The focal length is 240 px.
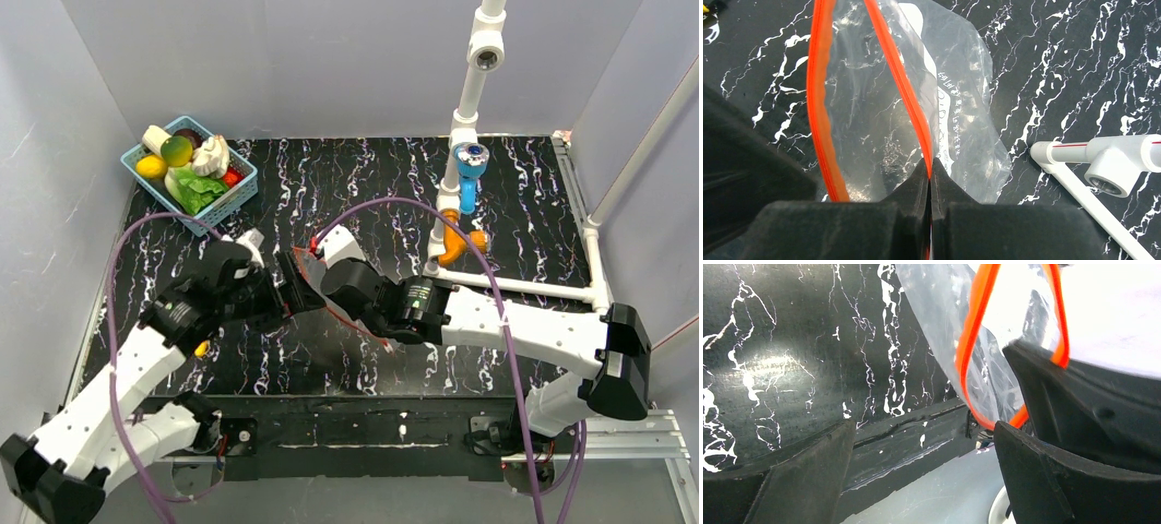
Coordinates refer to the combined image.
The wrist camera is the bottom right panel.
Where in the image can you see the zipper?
[973,334]

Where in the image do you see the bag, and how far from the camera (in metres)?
(945,312), 0.363 metres

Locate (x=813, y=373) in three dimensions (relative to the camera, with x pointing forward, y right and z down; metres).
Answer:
(0.266, -0.135, -0.024)

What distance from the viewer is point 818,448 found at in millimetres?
98

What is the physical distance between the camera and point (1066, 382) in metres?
0.146

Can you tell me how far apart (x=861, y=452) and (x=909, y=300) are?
0.233 metres

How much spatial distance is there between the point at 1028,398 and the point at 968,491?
21.01 inches

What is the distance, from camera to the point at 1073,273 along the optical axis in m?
0.639

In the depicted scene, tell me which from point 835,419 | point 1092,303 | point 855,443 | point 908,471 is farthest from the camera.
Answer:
point 1092,303

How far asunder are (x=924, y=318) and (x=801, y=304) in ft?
0.554

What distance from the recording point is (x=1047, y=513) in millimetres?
83

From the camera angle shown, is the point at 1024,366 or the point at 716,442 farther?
the point at 716,442

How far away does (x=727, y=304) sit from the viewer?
7.81 inches

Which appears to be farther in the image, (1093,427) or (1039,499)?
(1093,427)

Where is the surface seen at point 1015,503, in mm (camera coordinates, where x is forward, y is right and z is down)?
(114, 40, 53)

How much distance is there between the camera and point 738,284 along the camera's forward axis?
0.654 ft

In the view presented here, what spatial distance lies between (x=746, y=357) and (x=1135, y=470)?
0.305 metres

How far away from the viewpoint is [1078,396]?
13.8 centimetres

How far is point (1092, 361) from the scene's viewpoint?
646mm
